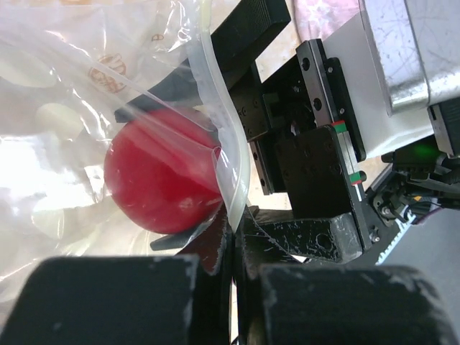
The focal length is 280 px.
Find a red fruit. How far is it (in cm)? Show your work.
Position in the image: (159, 165)
Edge pixels: (141, 117), (191, 226)
Apparent size = sqrt((191 - 141)^2 + (226 - 117)^2) = 120 px
Physical size: about 7.2 cm
Depth = focal length * physical size / apparent size = 280 * 7.2 / 120 = 16.8 cm
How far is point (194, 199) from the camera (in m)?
0.161
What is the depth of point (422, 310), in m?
0.030
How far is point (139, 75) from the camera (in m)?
0.320
